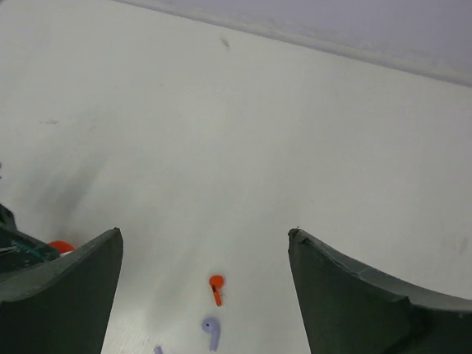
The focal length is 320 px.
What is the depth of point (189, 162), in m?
0.424
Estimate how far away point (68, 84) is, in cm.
49.9
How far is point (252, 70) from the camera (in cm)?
48.0
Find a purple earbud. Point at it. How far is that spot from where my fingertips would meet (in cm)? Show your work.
Where the fingertips would meet: at (204, 235), depth ~ 14.9 cm
Purple earbud: at (210, 325), depth ~ 33.1 cm
Forward = object depth - fingertip depth = 33.1 - 14.9 = 18.2 cm
Right of the fingertips ~ 0.3 cm
Down from the fingertips ~ 11.4 cm
Total distance = sqrt(forward**2 + right**2 + down**2) = sqrt(18.2**2 + 0.3**2 + 11.4**2) = 21.5 cm
